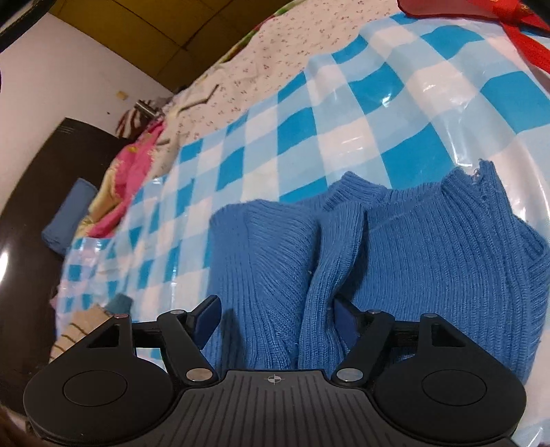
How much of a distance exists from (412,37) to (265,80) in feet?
1.113

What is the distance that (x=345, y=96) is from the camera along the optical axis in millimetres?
250

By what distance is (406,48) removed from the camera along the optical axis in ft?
0.629

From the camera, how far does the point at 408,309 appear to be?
0.370 feet

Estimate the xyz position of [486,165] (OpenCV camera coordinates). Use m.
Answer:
(0.122, -0.041, 0.108)

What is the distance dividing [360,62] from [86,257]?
0.907m

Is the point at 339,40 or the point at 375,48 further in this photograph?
the point at 339,40

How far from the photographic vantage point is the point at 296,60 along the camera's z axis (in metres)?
0.417

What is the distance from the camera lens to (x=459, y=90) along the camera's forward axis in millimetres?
144

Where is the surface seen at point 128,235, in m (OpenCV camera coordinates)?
(-0.352, -0.001, 0.538)

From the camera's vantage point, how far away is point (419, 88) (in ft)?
0.567

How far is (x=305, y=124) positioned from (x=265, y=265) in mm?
203

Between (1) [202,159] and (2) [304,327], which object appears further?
(1) [202,159]

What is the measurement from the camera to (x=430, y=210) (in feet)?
0.447

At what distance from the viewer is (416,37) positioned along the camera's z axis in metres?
0.186

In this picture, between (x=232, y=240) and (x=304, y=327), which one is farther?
(x=232, y=240)

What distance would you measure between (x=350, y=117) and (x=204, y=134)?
30.9cm
